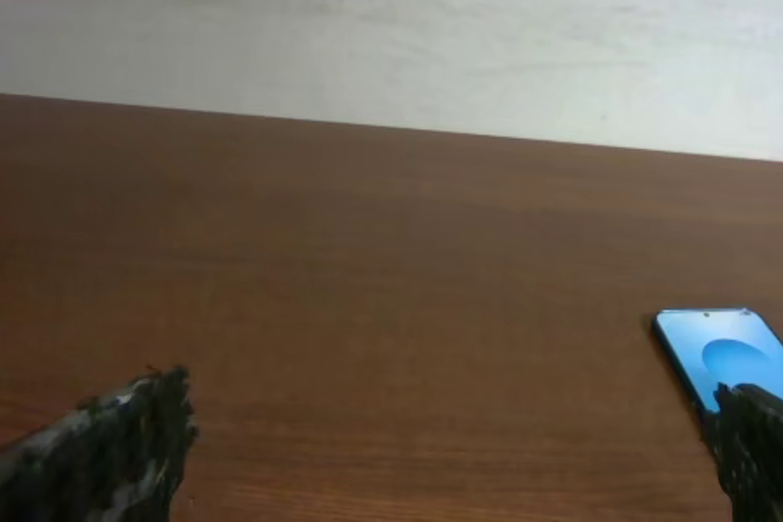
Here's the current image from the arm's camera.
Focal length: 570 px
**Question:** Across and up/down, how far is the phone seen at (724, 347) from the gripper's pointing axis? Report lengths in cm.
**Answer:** 16.2cm to the right; 15.8cm down

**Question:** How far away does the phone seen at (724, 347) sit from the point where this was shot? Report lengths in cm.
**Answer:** 34.7cm

